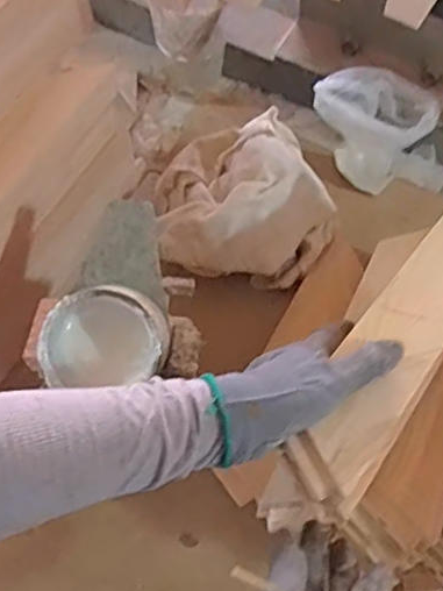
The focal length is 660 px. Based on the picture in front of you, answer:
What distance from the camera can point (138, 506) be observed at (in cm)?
58.9

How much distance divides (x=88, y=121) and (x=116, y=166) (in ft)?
0.226

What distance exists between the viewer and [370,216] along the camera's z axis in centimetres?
75.1

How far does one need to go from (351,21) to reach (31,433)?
0.623 meters

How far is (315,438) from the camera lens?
0.420 meters

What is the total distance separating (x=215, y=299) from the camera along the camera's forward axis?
69.0 centimetres

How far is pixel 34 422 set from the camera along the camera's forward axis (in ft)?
1.113

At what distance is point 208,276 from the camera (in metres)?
0.688

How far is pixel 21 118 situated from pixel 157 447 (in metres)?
0.352

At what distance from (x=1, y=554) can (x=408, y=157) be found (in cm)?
59.7

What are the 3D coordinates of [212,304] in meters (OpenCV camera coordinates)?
(-0.007, 0.012, 0.687)

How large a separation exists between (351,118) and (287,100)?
0.373 feet

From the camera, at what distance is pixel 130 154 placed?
69.2 centimetres

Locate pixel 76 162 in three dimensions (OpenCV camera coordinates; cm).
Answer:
(-12.6, -11.5, 61.8)

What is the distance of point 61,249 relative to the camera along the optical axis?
0.646 m

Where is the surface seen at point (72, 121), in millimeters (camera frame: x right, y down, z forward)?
(-124, -146, 600)

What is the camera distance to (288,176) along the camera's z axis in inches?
25.05
